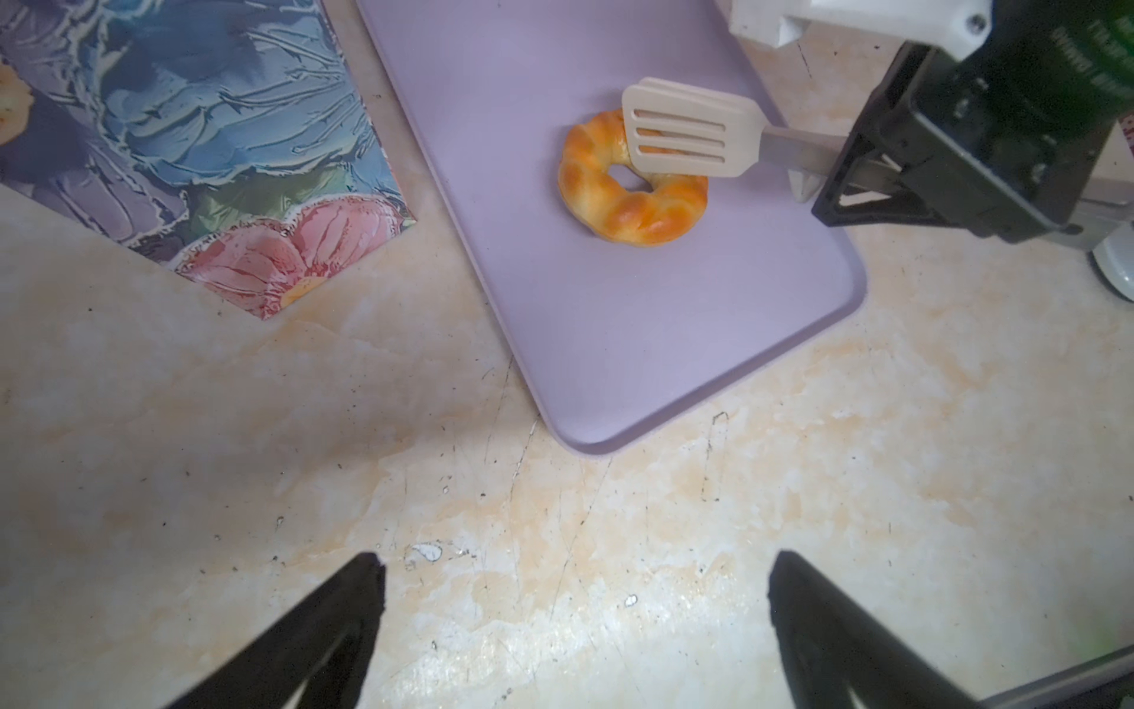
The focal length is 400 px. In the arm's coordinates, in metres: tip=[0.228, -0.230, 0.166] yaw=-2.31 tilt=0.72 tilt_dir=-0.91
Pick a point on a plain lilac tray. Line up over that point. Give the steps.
Plain lilac tray: at (613, 319)
Going straight down, the gripper lands at: (534, 504)
Error right in the image ≈ 0.052 m
Error up in the image ≈ 0.112 m
Image right, in the arm's axes = (cos(yaw), sin(yaw)) = (cos(-2.31), sin(-2.31)) = (-0.674, -0.739)
Image up, in the arm's axes = (-sin(yaw), cos(yaw)) = (0.739, -0.674)
Move = error right × image right + error up × image up = 0.052 × (-0.674, -0.739) + 0.112 × (0.739, -0.674) = (0.048, -0.114) m
Target = tip + move = (0.228, -0.230) + (0.048, -0.114) = (0.276, -0.344) m
Distance to move = √(0.048² + (-0.114)²) = 0.124 m
Lined up already (within 0.02 m)? 0.124 ≥ 0.02, so no
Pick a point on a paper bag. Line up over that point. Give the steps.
Paper bag: at (202, 123)
Going straight down, the gripper lands at: (534, 504)
Error right in the image ≈ -0.134 m
Error up in the image ≈ 0.141 m
Image right, in the arm's axes = (cos(yaw), sin(yaw)) = (cos(-2.31), sin(-2.31)) = (-0.674, -0.739)
Image up, in the arm's axes = (-sin(yaw), cos(yaw)) = (0.739, -0.674)
Move = error right × image right + error up × image up = -0.134 × (-0.674, -0.739) + 0.141 × (0.739, -0.674) = (0.195, 0.004) m
Target = tip + move = (0.228, -0.230) + (0.195, 0.004) = (0.423, -0.226) m
Distance to move = √(0.195² + 0.004²) = 0.195 m
Lined up already (within 0.02 m)? 0.195 ≥ 0.02, so no
